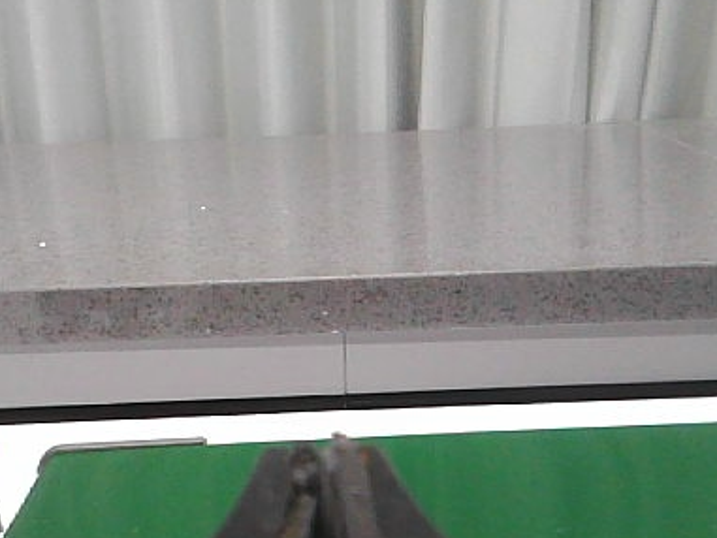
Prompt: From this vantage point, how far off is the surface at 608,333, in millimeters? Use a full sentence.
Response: In camera coordinates, the surface at 608,333 has a depth of 622 mm.

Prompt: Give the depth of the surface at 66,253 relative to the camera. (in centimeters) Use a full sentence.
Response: The camera sees the surface at 66,253 at a depth of 65.7 cm.

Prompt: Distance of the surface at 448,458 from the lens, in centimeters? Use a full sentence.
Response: The surface at 448,458 has a depth from the camera of 41.9 cm.

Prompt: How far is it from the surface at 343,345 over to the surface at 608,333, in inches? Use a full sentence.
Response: Between the surface at 343,345 and the surface at 608,333, the distance is 6.9 in.

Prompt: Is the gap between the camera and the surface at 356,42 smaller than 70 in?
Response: Yep.

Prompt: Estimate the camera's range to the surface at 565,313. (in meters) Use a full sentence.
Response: The surface at 565,313 is at a depth of 0.601 m.

